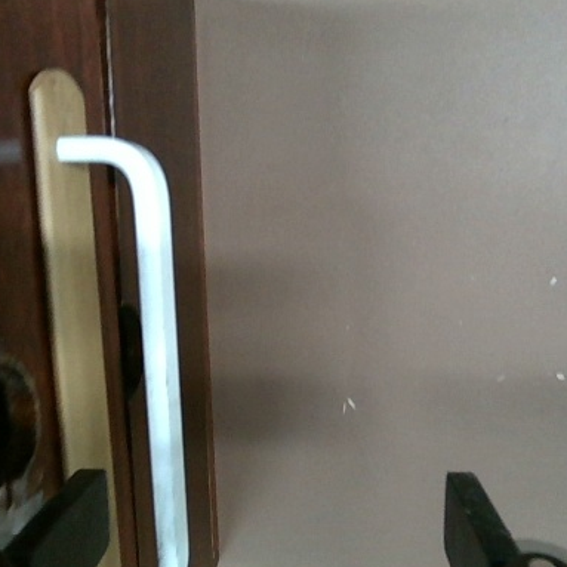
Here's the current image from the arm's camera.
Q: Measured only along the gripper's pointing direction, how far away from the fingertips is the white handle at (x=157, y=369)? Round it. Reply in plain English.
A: The fingertips would draw level with the white handle at (x=157, y=369) after a forward move of 0.02 m.
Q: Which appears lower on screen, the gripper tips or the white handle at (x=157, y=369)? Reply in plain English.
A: In the picture, the gripper tips appear lower than the white handle at (x=157, y=369).
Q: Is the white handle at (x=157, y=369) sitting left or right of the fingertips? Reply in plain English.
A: To line up with the white handle at (x=157, y=369), the gripper must shift left.
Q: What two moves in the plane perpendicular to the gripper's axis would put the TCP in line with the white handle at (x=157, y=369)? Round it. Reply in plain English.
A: To center the white handle at (x=157, y=369) on the tool axis, the gripper moves 0.04 m to the left and 0.03 m up.
